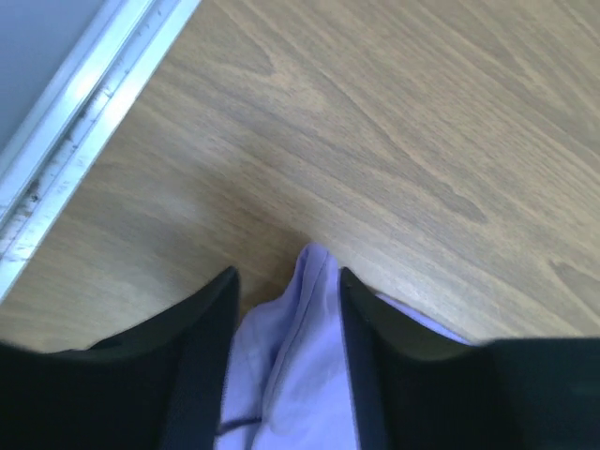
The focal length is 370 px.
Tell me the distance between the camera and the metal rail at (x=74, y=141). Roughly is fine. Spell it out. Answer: seventeen centimetres
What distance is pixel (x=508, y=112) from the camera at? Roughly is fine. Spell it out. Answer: nineteen centimetres
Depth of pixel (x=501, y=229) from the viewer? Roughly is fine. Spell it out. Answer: twenty centimetres
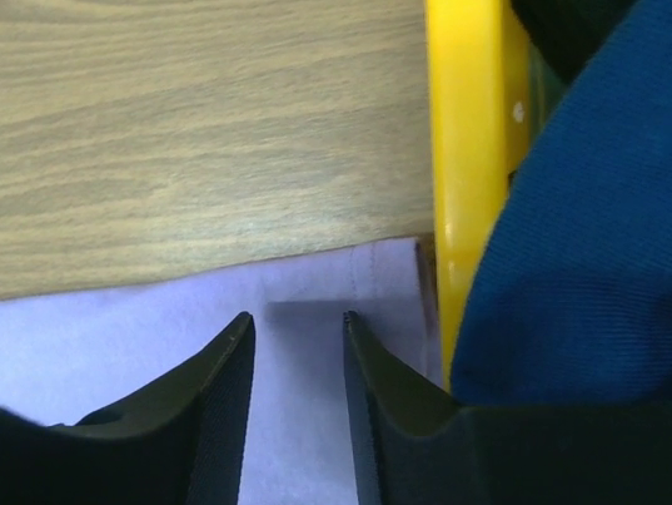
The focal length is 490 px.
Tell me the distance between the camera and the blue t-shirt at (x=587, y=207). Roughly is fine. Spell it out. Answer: seven centimetres
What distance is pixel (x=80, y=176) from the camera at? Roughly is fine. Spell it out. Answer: eighteen centimetres
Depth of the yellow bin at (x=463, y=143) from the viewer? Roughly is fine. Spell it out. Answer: eight centimetres
